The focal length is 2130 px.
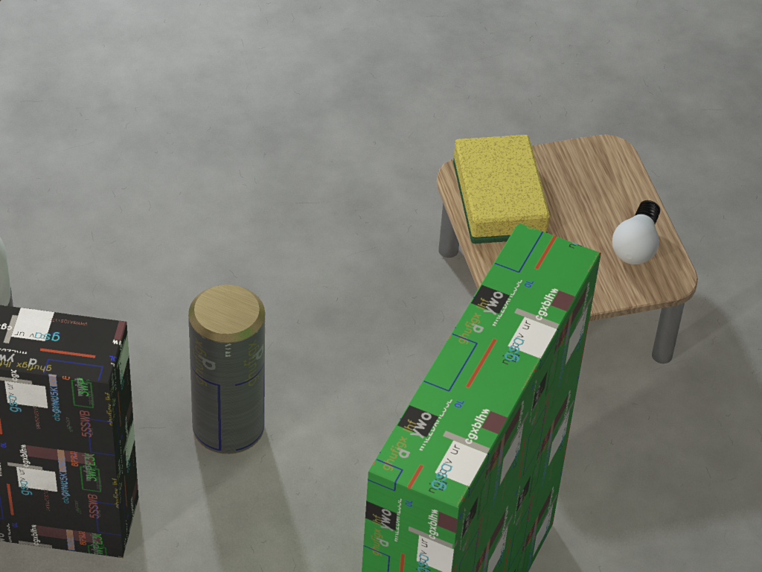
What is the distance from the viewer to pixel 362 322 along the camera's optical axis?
5.420ft

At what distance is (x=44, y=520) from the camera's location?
147.3 centimetres

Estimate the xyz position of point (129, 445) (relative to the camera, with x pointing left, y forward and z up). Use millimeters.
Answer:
(172, 1459, -109)

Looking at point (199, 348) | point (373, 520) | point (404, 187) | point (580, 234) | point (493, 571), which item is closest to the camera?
point (373, 520)

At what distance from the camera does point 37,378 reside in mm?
1358

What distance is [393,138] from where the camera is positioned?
1.79 m

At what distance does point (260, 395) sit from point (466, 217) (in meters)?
0.21

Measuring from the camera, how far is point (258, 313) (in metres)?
1.48

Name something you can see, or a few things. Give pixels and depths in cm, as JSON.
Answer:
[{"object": "bulb", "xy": [638, 234], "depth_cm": 156.2}, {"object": "sponge", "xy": [499, 186], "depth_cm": 159.9}]

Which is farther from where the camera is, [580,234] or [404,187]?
[404,187]

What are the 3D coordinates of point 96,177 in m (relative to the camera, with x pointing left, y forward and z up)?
(0.233, 1.743, 0.089)

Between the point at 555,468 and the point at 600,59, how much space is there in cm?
53.1

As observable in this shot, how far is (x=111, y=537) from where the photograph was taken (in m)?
1.48

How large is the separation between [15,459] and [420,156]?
500 mm

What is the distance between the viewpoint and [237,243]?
1.70 m

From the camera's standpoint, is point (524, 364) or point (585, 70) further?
point (585, 70)

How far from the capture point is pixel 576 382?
1.41m

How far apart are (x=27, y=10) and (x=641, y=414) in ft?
2.19
